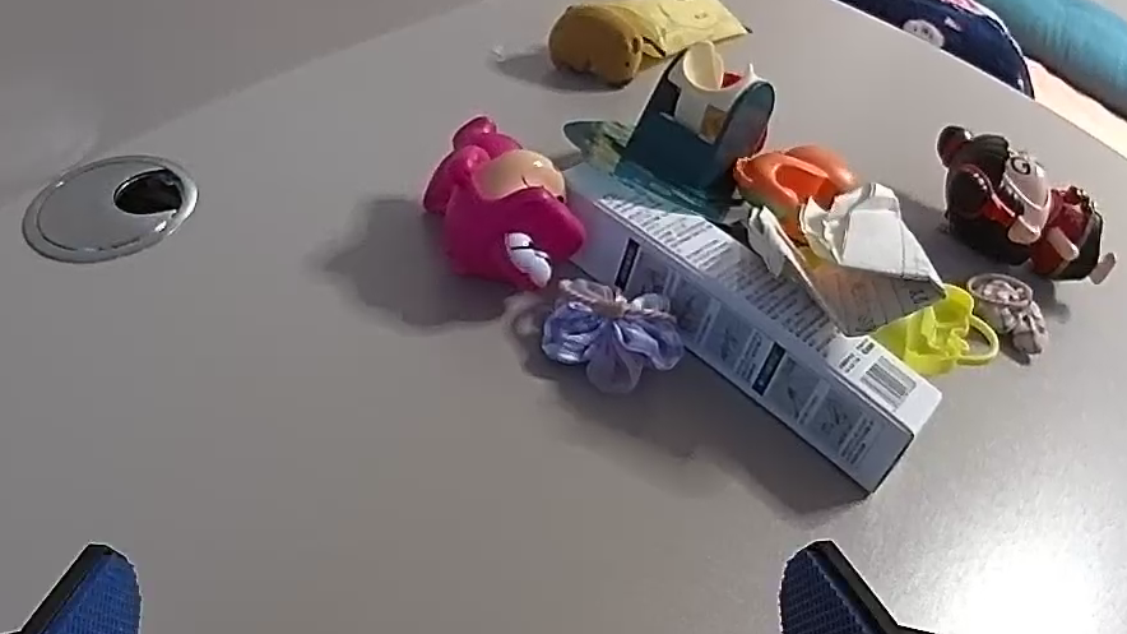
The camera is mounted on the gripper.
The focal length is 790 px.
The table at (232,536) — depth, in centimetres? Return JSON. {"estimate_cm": 18.1}
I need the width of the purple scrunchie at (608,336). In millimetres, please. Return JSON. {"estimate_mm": 28}
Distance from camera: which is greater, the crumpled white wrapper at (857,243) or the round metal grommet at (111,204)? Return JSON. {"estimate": "round metal grommet"}
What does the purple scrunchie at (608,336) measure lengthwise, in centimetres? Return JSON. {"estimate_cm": 4.4}
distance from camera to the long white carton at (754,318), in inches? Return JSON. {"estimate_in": 8.6}
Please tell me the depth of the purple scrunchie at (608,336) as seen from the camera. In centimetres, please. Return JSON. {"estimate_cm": 22.3}
